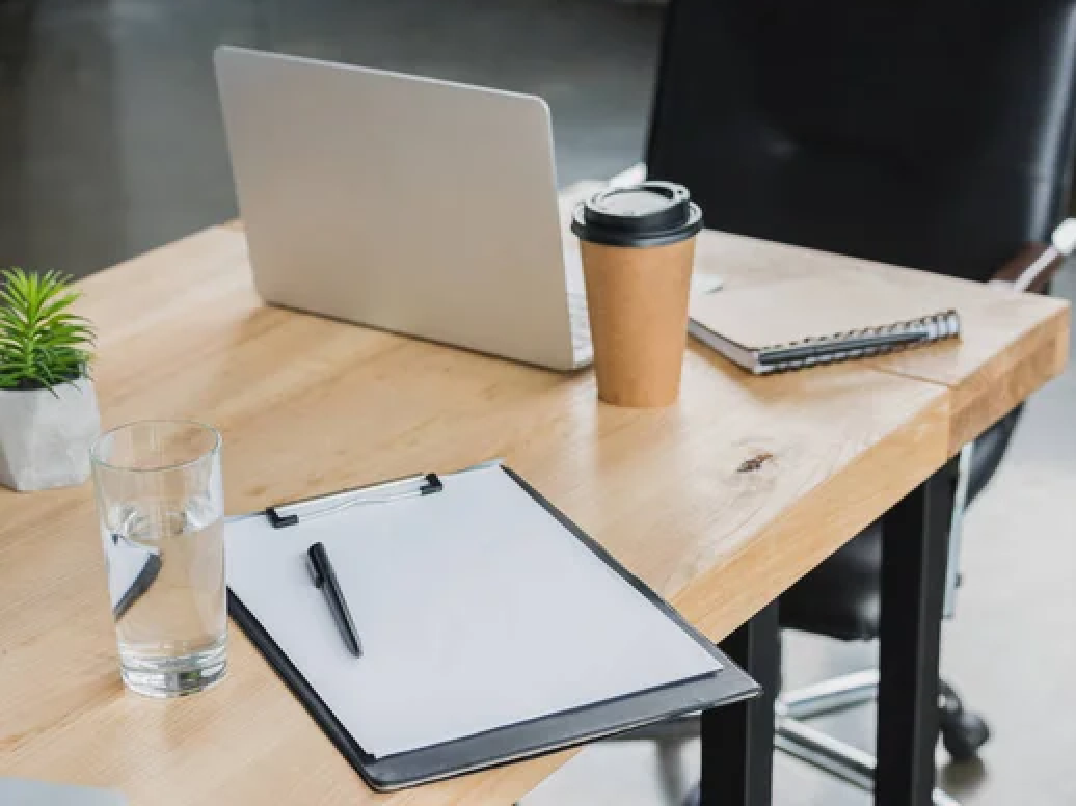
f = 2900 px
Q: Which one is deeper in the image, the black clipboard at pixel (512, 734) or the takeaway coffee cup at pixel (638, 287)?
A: takeaway coffee cup
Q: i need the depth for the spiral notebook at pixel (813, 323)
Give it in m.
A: 2.05
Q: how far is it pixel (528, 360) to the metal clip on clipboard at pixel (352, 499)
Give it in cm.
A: 25
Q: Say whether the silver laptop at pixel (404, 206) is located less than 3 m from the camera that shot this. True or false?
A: True.
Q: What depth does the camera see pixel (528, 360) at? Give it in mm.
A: 2019
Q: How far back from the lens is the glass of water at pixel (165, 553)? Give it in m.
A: 1.59
